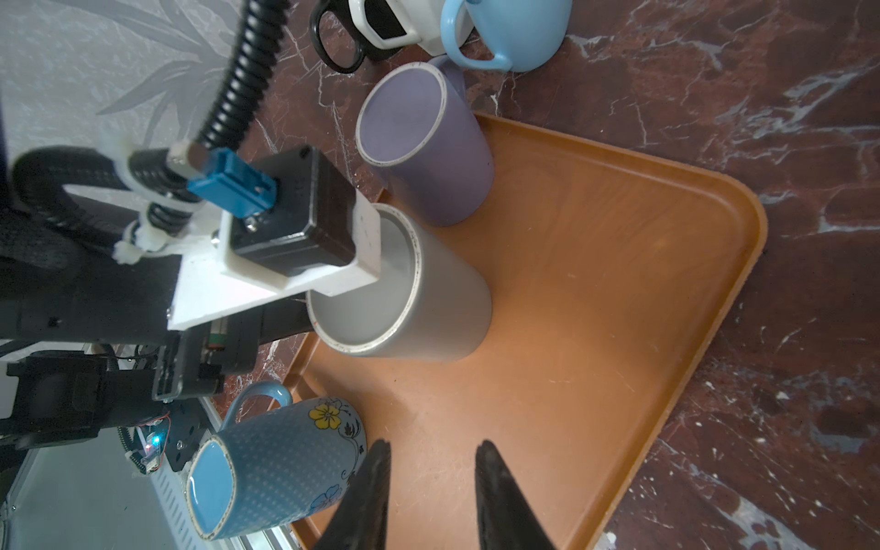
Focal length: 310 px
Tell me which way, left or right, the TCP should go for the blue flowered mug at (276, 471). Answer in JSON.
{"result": "left"}
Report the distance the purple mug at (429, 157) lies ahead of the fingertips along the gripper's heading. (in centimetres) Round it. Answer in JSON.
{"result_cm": 15}
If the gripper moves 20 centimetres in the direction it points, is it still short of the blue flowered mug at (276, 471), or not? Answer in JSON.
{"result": false}
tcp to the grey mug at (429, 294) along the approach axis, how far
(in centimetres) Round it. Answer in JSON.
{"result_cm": 7}
